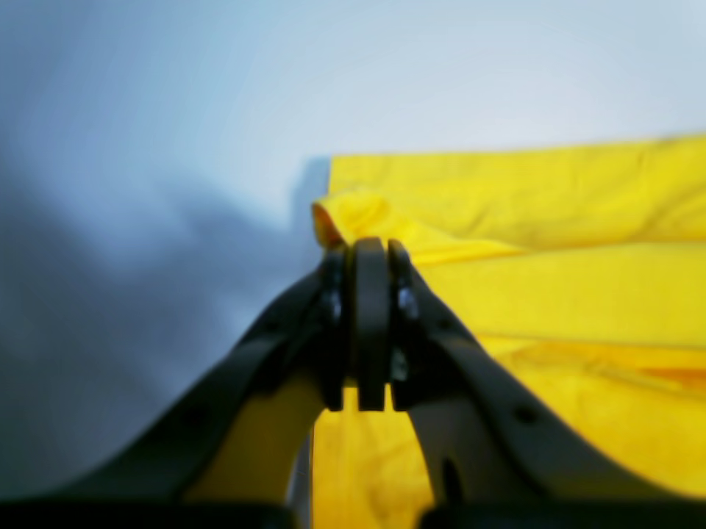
In the real scene, point [236, 95] and point [510, 111] are separated by 15.5 centimetres, point to point.
The estimated depth of point [443, 67] from the camera is 20.8 centimetres.
Point [46, 240] lies at roughly 27.8 centimetres from the camera.
